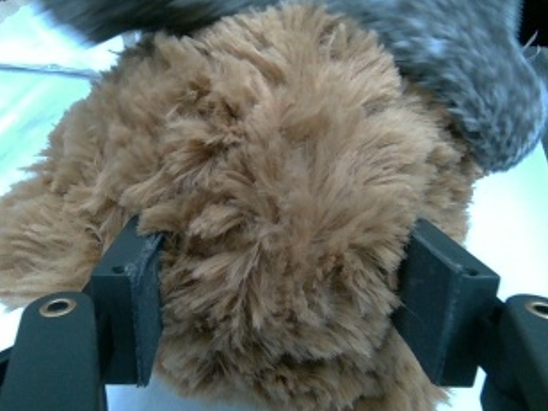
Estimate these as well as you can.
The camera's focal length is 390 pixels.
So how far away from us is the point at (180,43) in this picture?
About 8.9 centimeters

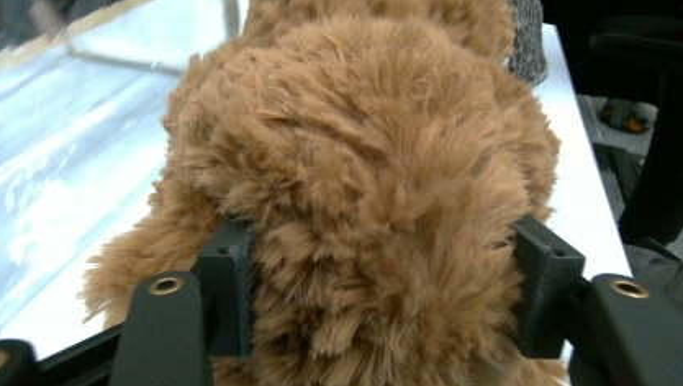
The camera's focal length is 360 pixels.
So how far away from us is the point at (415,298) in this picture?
About 7.0 centimeters

